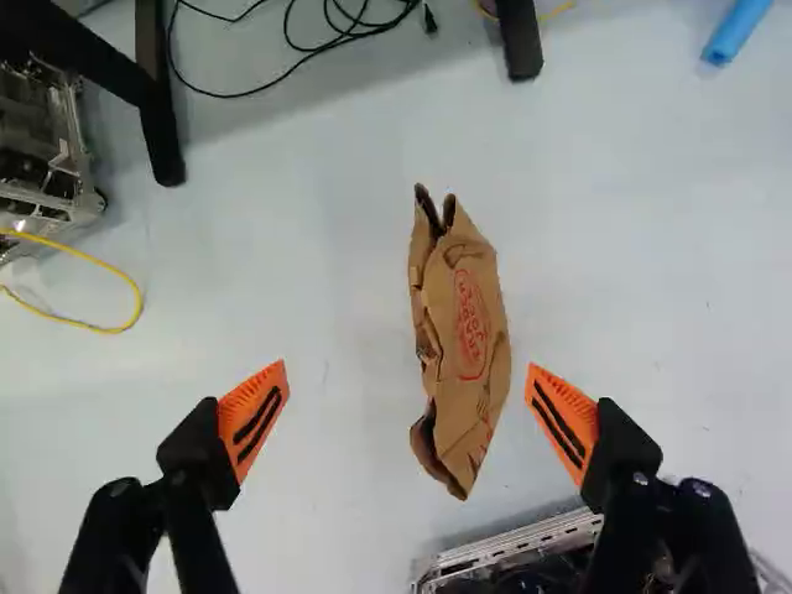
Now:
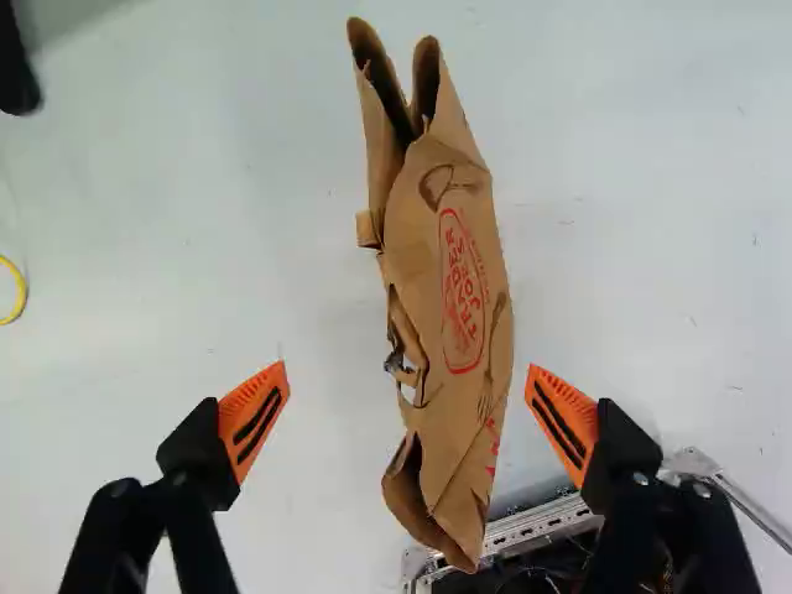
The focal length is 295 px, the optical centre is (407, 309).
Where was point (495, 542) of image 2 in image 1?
[493, 554]
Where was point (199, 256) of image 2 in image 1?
[280, 294]
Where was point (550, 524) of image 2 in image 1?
[542, 539]
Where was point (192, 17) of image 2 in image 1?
[301, 141]
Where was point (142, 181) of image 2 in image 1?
[249, 240]
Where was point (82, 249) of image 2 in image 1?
[194, 283]
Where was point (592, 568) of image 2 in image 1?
on the gripper
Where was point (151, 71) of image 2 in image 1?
[269, 171]
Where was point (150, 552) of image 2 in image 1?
on the gripper
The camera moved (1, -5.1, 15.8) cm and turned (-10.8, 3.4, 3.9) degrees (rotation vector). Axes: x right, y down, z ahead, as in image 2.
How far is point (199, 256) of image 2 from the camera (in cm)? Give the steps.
Same point in image 1: (280, 294)
Lens distortion: small
Corrected for the turn = (280, 294) rotated by (10.8, -3.4, -3.9) degrees = (252, 246)
Disparity in x = 252 - 199 = 53 px
Pixels from centre = 252 - 407 = -155 px
Depth = (focal length × move right - pixels from centre × move ahead) / disparity = (295 × 1 - (-155) × 15.8) / 53 = (295 - (-2449)) / 53 = 2744 / 53 = 51.8 cm
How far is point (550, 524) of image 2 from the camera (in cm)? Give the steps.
Same point in image 1: (542, 539)
Lens distortion: small
Corrected for the turn = (542, 539) rotated by (10.8, -3.4, -3.9) degrees = (519, 449)
Disparity in y = 449 - 524 = -75 px
Pixels from centre = 449 - 309 = 140 px
Depth = (focal length × move down - pixels from centre × move ahead) / disparity = (295 × (-5.1) - 140 × 15.8) / (-75) = (-1504.5 - 2212) / (-75) = -3716.5 / (-75) = 49.6 cm
